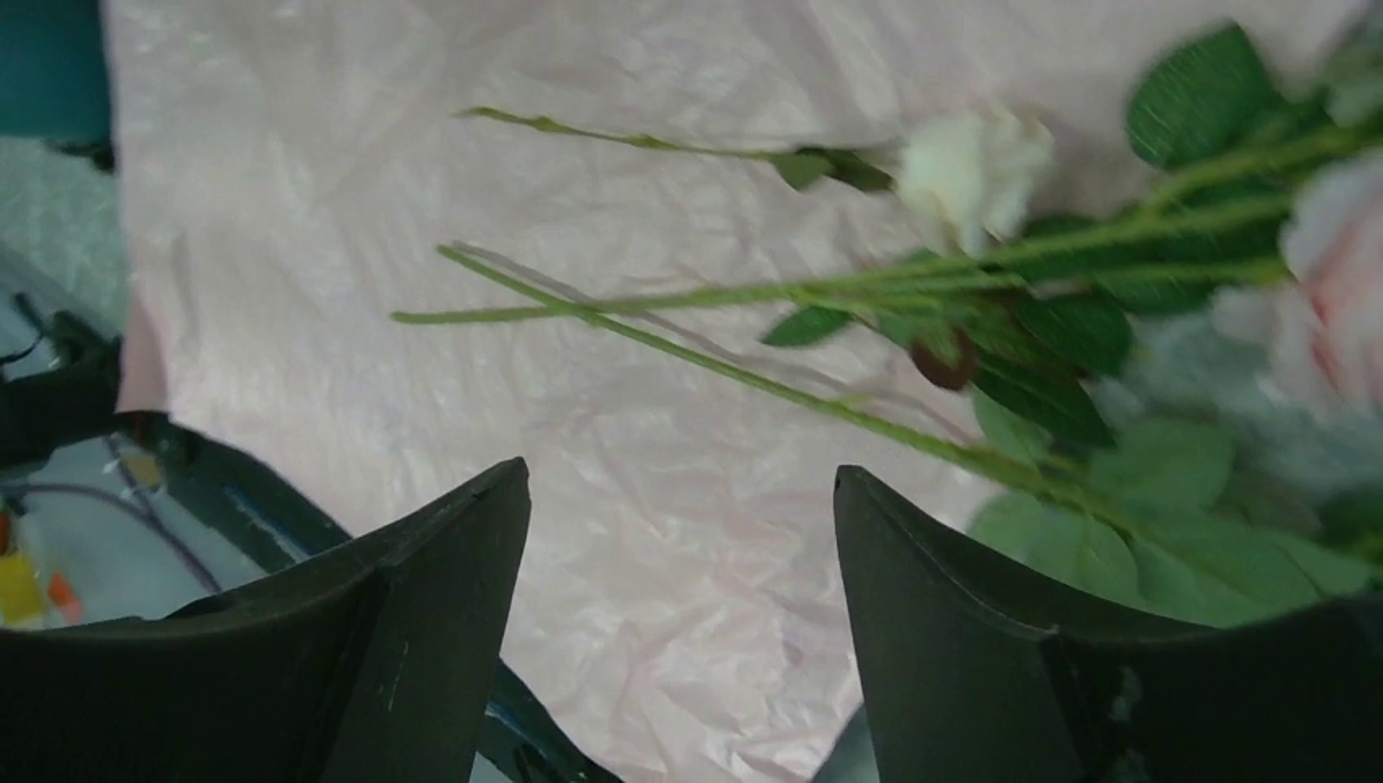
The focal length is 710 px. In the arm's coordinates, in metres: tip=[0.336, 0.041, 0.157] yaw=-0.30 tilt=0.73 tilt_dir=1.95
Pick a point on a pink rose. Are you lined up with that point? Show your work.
Pink rose: at (1318, 317)
Where the gripper would land if it went straight down: (876, 335)
Offset right in the picture ≈ 0.118 m
Offset up in the picture ≈ 0.029 m
Picture right, in the arm's axes = (cos(yaw), sin(yaw)) = (cos(-0.30), sin(-0.30)) = (0.955, -0.296)
Picture up, in the arm's axes = (-sin(yaw), cos(yaw)) = (0.296, 0.955)
Move = offset right · picture right + offset up · picture up = 0.118 · (0.955, -0.296) + 0.029 · (0.296, 0.955) = (0.121, -0.007) m
New position = tip + move = (0.336, 0.041) + (0.121, -0.007) = (0.457, 0.034) m
Distance to move = √(0.121² + (-0.007)²) = 0.121 m
Lined up (within 0.02 m)? 0.121 ≥ 0.02, so no
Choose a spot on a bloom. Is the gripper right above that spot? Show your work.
Bloom: at (977, 163)
Where the gripper would land if it went straight down: (876, 335)
Offset right in the picture ≈ 0.036 m
Offset up in the picture ≈ 0.062 m
Picture right, in the arm's axes = (cos(yaw), sin(yaw)) = (cos(-0.30), sin(-0.30)) = (0.955, -0.296)
Picture up, in the arm's axes = (-sin(yaw), cos(yaw)) = (0.296, 0.955)
Move = offset right · picture right + offset up · picture up = 0.036 · (0.955, -0.296) + 0.062 · (0.296, 0.955) = (0.053, 0.049) m
New position = tip + move = (0.336, 0.041) + (0.053, 0.049) = (0.389, 0.090) m
Distance to move = √(0.053² + 0.049²) = 0.072 m
Lined up (within 0.02 m)? 0.072 ≥ 0.02, so no
